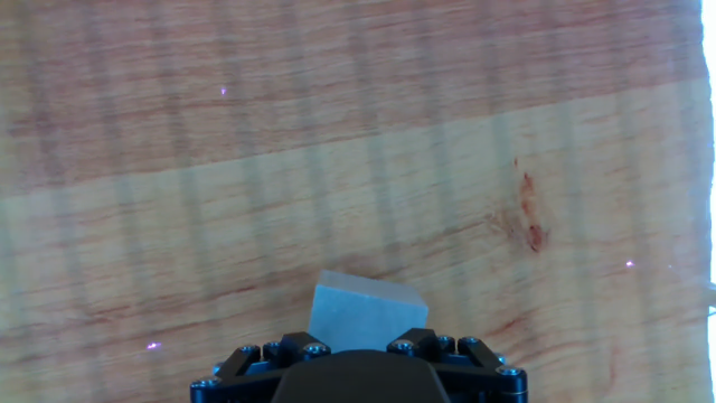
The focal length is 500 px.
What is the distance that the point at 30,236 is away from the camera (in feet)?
1.038

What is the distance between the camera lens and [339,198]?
319mm

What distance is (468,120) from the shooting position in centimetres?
31.7

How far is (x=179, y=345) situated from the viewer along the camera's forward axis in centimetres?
32.3

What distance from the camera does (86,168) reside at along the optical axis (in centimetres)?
31.4

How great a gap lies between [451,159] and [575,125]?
8.1cm

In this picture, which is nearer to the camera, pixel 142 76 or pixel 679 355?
pixel 142 76

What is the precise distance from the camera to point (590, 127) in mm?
319

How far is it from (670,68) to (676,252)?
4.59 inches

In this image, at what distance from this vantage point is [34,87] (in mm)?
310

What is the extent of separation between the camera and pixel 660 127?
12.61 inches

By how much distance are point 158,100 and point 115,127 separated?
0.102ft

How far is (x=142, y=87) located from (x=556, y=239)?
27.6 centimetres

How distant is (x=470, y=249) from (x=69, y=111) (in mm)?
264

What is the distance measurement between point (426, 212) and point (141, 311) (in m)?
0.192

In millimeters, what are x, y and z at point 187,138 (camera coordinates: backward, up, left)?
(-315, 44, 109)

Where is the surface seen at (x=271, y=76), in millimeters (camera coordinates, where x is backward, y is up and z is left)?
(-313, 82, 56)

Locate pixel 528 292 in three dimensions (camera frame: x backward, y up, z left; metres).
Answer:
(-0.326, -0.054, -0.107)

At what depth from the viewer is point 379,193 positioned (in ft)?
1.049
